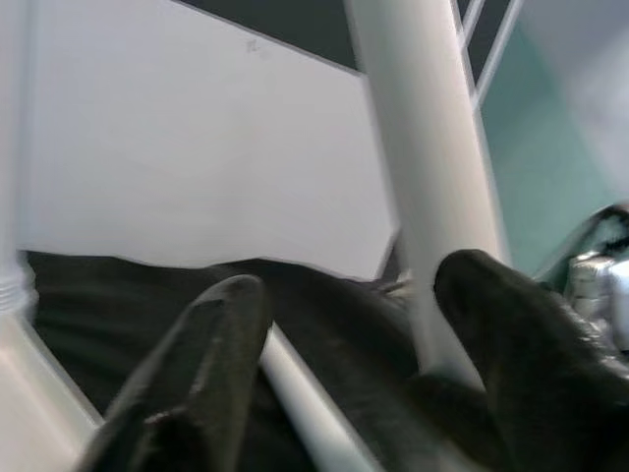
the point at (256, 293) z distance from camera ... 92 mm.
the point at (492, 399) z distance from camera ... 71 mm.
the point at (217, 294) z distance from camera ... 84 mm.
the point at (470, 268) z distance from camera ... 90 mm.
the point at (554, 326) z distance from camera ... 65 mm.
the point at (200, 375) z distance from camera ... 61 mm.
